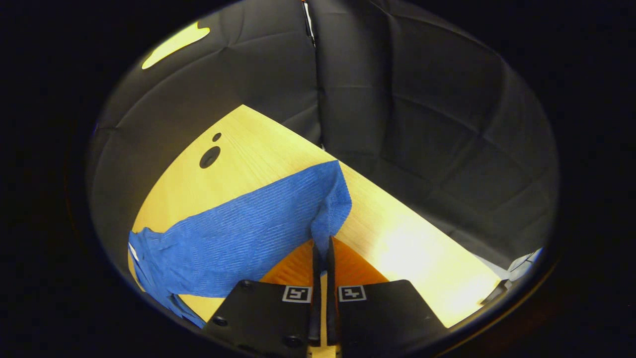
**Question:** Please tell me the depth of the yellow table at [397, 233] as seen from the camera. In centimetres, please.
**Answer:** 13.9 cm

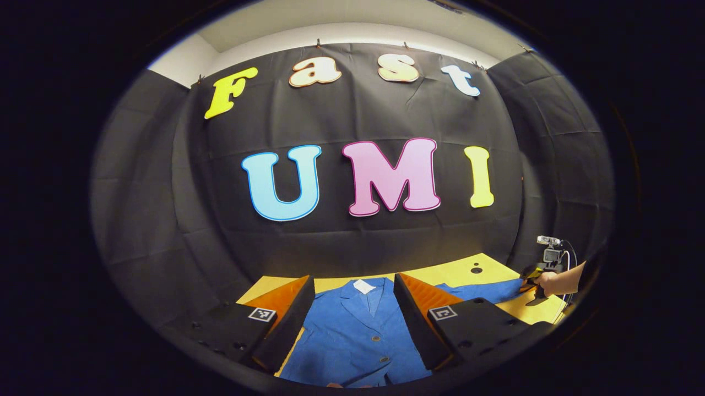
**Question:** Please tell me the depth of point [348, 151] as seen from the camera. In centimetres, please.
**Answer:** 63.6 cm

